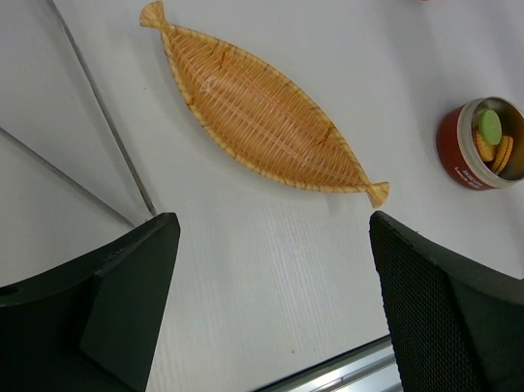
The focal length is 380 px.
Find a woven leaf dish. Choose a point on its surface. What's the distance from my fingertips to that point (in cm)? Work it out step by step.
Where the fingertips would meet: at (270, 221), depth ≈ 14.9 cm
Woven leaf dish: at (254, 111), depth ≈ 40.0 cm
Ahead = object depth - fingertip depth = 40.0 - 14.9 = 25.1 cm
Right of the fingertips ≈ -1.6 cm
Down from the fingertips ≈ -8.4 cm
Total distance = √(ahead² + right² + down²) = √(25.1² + (-1.6)² + (-8.4)²) = 26.5 cm
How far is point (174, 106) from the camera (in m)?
0.38
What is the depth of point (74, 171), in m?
0.34
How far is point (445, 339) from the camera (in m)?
0.08
